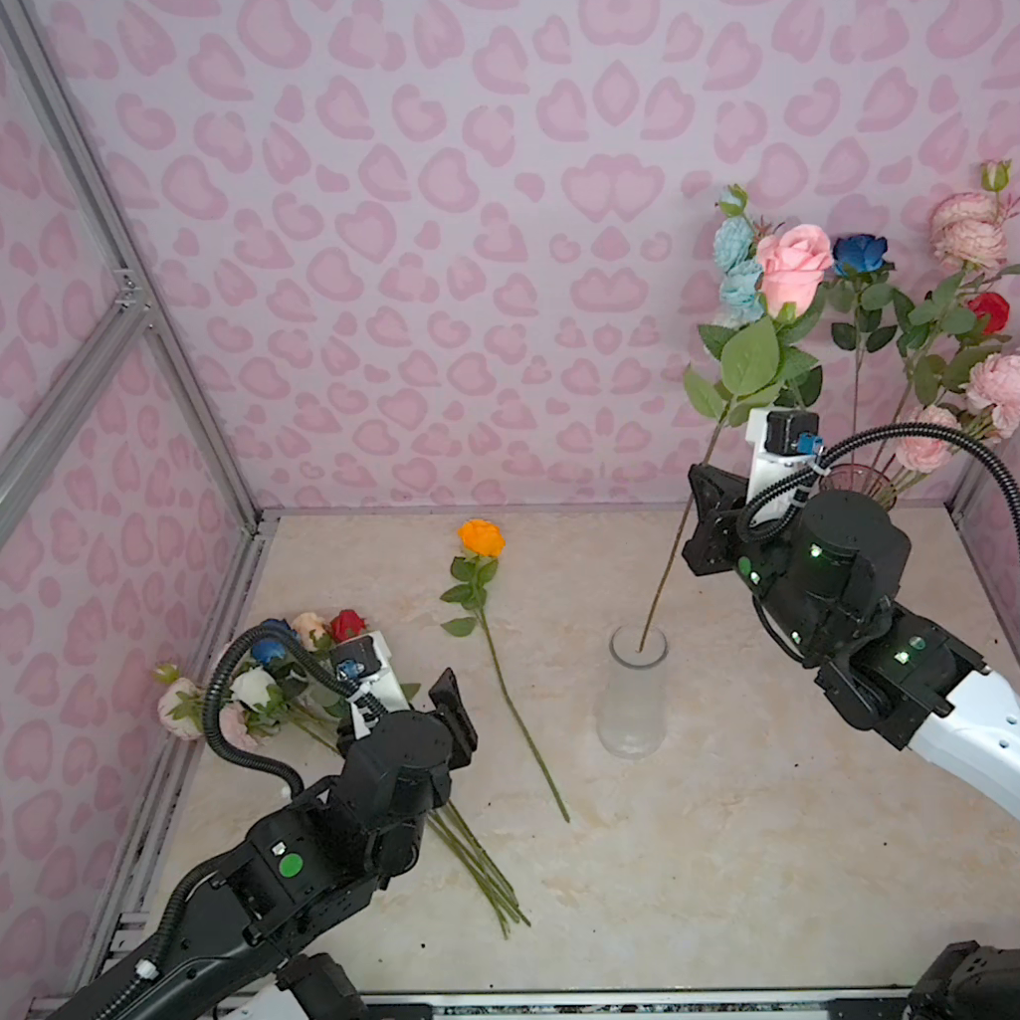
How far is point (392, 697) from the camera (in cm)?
62.1
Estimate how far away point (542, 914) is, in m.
0.83
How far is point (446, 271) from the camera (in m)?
0.96
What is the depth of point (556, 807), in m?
0.91
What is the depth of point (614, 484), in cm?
124.0
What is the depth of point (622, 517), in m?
1.23
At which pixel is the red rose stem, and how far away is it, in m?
(992, 312), 0.907 m
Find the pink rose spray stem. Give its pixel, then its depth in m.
(969, 230), 0.832 m
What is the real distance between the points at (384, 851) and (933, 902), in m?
0.65
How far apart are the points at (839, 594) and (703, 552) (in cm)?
12.3
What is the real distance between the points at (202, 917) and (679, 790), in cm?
58.9
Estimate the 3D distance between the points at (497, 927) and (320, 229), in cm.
85.3
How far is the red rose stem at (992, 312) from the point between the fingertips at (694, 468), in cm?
51.3
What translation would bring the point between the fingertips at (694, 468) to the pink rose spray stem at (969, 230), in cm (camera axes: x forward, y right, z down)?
15.4, 33.4, -28.7
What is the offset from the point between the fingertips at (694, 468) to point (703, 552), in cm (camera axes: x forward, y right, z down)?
-7.7, -0.6, 7.9
